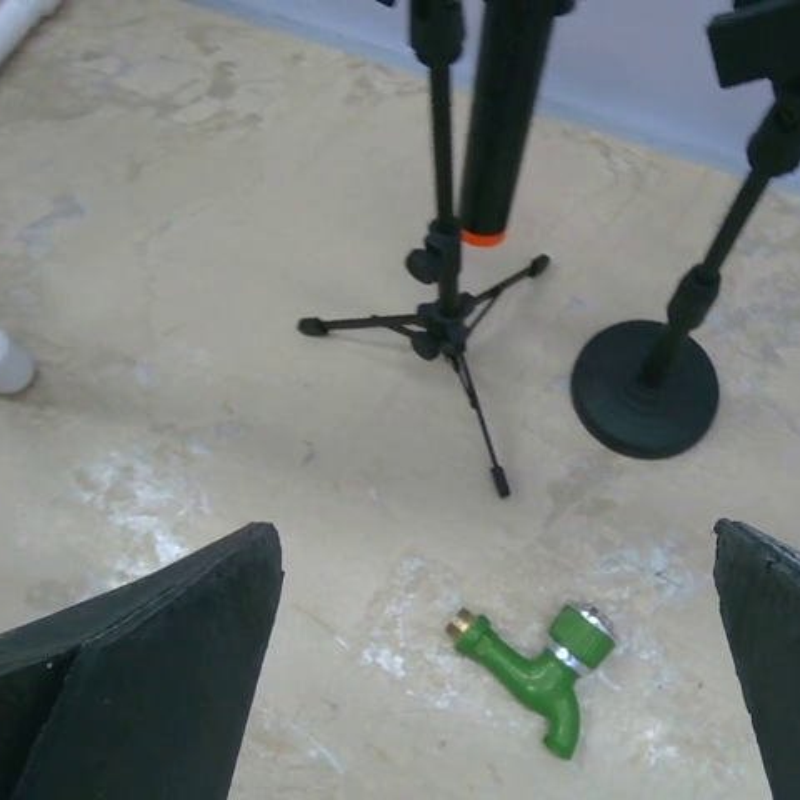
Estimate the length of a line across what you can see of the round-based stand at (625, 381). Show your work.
Physical size ≈ 10.9 cm
Endpoints: (578, 356), (711, 426)
Size in pixels = sqrt((711 - 578)^2 + (426 - 356)^2) = 150 px
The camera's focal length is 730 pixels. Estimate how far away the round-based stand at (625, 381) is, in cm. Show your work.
Distance from the camera = focal length * physical size / size in pixels = 730 * 10.9 / 150 = 53.0 cm
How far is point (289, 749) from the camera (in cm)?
43.4
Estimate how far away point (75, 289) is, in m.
0.550
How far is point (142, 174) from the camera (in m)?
0.597
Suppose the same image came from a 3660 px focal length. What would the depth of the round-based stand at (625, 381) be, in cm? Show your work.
Distance from the camera = focal length * physical size / size in pixels = 3660 * 10.9 / 150 = 266.0 cm
